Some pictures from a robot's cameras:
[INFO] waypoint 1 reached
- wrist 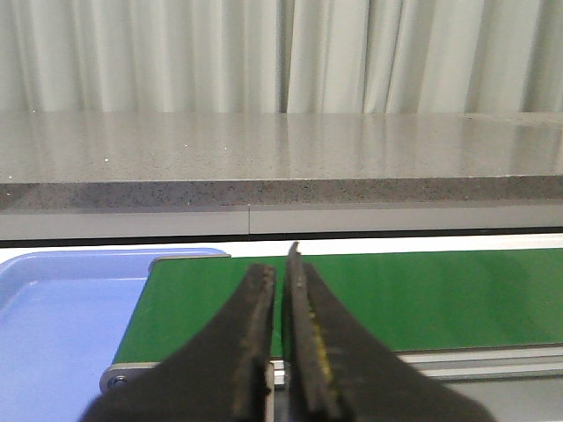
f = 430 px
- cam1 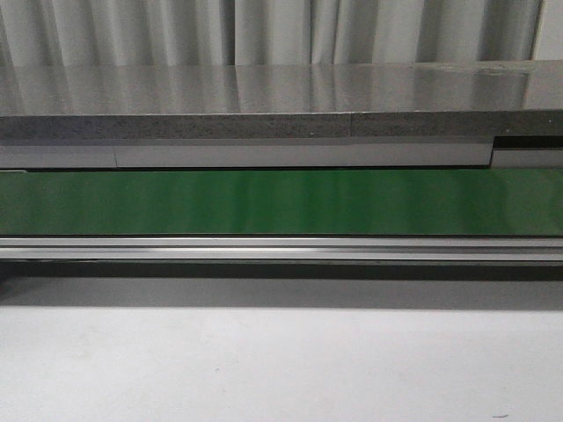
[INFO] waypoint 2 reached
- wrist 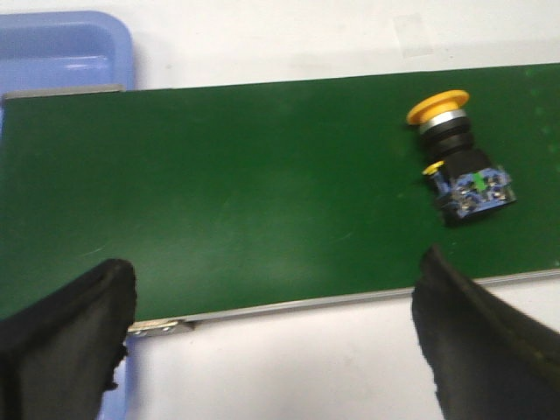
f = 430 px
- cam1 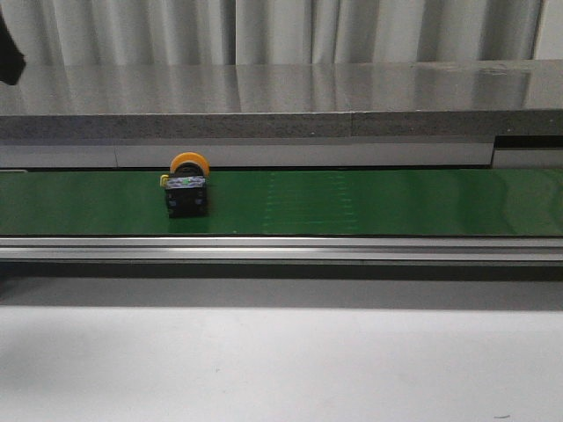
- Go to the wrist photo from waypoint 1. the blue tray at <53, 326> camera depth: 44 centimetres
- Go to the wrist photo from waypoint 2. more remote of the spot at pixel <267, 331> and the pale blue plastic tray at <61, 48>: the pale blue plastic tray at <61, 48>
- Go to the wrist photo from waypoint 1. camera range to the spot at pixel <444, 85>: 102 centimetres
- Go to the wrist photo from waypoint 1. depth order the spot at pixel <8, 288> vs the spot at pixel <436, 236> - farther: the spot at pixel <436, 236>
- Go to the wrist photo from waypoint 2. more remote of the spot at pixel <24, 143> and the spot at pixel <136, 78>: the spot at pixel <136, 78>
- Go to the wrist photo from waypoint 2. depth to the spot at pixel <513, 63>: 40 centimetres
